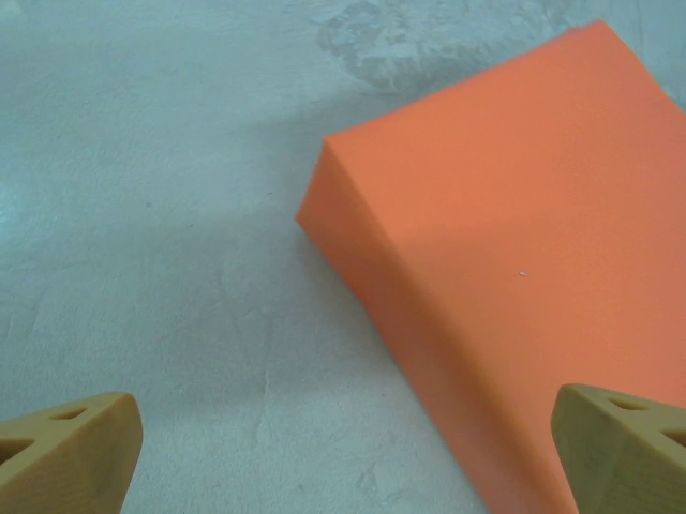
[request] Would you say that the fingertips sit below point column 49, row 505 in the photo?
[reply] no
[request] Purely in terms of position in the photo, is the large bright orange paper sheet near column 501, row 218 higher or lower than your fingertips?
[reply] higher
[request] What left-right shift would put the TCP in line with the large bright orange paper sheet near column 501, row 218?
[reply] right 0.057m
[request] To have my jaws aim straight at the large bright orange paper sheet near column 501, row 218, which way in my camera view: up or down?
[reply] up
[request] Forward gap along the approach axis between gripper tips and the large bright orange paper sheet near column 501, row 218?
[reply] 0.071m
